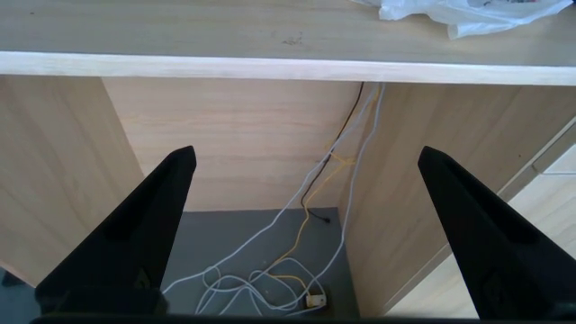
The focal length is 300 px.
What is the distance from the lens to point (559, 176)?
0.406m

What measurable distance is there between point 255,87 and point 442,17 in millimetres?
596

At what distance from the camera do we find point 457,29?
0.849ft

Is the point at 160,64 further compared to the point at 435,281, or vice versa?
the point at 435,281

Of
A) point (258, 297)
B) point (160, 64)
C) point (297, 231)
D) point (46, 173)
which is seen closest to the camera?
point (160, 64)

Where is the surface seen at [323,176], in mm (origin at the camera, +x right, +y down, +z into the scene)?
(140, 34, 1103)

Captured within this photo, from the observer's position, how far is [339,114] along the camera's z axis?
2.960 feet

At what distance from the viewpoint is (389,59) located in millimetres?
241

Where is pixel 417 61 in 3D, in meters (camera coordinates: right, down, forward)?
(0.109, -0.088, 0.243)

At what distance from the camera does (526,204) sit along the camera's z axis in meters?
0.449

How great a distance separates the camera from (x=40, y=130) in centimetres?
54.5

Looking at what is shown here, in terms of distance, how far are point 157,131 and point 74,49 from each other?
0.720 meters

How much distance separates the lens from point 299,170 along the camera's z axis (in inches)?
42.61

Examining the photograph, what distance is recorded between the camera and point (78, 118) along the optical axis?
0.655m

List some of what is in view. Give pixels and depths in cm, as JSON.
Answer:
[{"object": "shopping bag", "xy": [459, 13], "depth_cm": 26.7}, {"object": "floor", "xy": [233, 243], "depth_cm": 112.7}]

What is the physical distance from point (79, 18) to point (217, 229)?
985mm

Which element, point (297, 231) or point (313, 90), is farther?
point (297, 231)

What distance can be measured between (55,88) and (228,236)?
0.739 m
